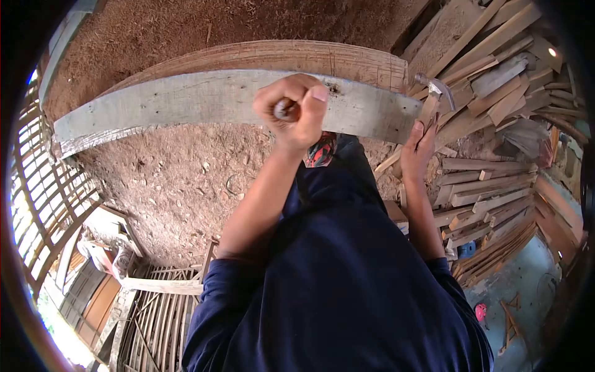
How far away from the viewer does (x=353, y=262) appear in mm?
223

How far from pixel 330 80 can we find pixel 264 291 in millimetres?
358

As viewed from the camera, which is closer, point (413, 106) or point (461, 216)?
point (413, 106)

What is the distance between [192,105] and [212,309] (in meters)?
0.38

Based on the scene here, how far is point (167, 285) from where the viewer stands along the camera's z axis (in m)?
1.29

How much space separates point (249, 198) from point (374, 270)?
20.5cm

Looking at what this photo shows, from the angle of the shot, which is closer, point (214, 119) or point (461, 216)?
point (214, 119)

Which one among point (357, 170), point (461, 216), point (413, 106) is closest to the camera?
point (413, 106)

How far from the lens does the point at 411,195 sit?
369 millimetres

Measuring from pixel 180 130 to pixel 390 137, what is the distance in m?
1.35

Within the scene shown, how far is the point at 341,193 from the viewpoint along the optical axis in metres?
0.40

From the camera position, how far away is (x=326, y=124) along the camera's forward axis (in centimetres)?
36.2

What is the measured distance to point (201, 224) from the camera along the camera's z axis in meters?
1.61

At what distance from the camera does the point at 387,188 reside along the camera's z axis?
5.077 feet

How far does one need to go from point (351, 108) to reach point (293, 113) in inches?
8.28

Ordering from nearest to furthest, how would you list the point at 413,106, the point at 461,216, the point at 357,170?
the point at 413,106 < the point at 357,170 < the point at 461,216

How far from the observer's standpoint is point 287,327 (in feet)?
0.52

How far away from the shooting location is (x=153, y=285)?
1236 millimetres

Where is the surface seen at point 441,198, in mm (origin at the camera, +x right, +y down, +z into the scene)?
(1379, 123, 1569)

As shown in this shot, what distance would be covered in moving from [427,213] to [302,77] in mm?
362

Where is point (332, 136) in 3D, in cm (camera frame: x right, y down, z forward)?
(18.3, -32.3, 121.7)

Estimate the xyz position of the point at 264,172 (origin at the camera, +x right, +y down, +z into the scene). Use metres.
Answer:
(-0.058, -0.020, 0.272)
